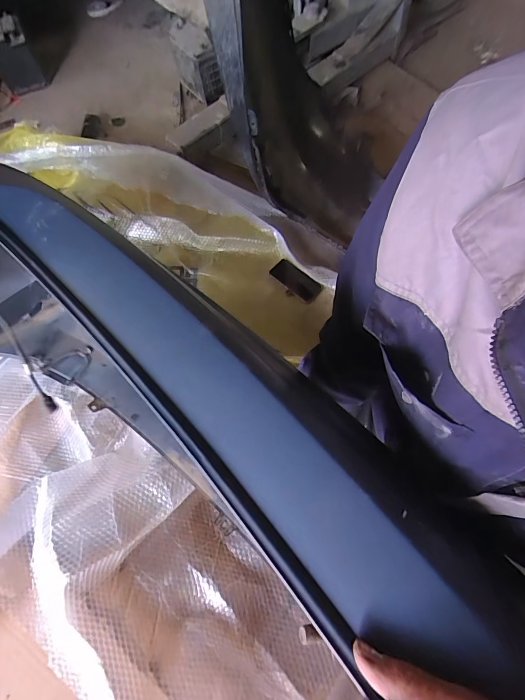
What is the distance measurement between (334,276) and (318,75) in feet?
2.58

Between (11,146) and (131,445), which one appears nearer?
(131,445)

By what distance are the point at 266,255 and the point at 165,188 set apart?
0.37 m

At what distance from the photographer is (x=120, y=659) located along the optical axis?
630mm

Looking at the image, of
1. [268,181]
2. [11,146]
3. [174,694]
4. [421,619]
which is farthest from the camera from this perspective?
[11,146]

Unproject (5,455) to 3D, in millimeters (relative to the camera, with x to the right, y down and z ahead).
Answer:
(-661, 272, 901)

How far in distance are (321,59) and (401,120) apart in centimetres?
37.7

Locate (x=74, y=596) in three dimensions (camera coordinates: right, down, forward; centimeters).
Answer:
(-34.3, 44.9, 64.0)

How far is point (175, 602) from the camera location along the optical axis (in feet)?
2.30

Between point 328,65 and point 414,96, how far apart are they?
381mm

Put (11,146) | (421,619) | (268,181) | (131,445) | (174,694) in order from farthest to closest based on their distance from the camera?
(11,146) → (268,181) → (131,445) → (174,694) → (421,619)

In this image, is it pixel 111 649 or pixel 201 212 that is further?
pixel 201 212

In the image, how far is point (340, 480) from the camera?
0.917 ft

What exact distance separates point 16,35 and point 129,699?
2.15 metres

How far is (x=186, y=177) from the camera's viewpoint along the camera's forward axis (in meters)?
1.09

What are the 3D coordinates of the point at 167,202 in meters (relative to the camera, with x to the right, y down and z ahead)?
(-0.301, -0.466, 1.105)

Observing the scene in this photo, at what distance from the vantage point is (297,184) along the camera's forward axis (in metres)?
1.12

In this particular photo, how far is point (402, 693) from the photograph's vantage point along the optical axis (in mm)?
220

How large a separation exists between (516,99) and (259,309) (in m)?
0.85

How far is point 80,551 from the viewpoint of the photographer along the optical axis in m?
0.66

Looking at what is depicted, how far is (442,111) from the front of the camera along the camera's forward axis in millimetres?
251

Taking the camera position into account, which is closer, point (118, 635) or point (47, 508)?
point (118, 635)

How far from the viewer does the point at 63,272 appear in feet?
1.40
